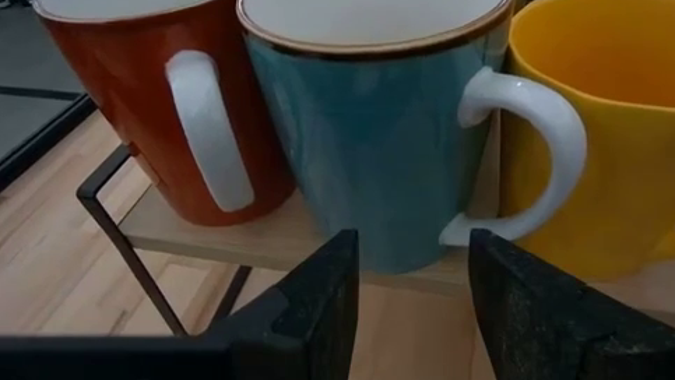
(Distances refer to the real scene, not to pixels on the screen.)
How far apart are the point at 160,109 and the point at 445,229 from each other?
12.2 cm

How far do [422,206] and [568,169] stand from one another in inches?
2.37

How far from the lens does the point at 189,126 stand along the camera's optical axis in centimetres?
15.1

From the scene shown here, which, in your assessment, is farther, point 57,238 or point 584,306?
point 57,238

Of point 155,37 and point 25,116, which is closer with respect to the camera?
point 155,37

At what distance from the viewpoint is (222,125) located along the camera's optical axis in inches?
5.96

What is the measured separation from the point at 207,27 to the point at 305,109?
1.99 inches

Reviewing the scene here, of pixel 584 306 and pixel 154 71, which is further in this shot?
pixel 154 71

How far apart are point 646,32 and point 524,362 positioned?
0.162m

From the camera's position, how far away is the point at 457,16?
0.131m

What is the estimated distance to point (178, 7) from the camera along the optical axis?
0.155 metres

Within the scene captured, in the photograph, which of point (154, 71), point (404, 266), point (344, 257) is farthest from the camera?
point (404, 266)

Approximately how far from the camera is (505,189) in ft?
0.608

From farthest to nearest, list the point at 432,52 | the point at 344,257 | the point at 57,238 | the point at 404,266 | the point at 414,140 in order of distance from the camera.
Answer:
1. the point at 57,238
2. the point at 404,266
3. the point at 414,140
4. the point at 432,52
5. the point at 344,257

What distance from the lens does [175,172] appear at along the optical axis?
0.211 metres

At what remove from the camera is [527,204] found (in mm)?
167

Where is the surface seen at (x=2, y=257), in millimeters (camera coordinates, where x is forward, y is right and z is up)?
(445, -307, -62)

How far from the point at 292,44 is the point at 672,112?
10.6 centimetres

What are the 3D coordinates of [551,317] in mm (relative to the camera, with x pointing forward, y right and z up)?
(64, 31, -19)

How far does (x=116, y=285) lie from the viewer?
40.2cm

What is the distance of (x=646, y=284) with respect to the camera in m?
0.180

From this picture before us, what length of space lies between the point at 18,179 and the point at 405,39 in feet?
1.778

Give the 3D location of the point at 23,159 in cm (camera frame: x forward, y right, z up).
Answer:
(54.5, -35.7, 3.5)
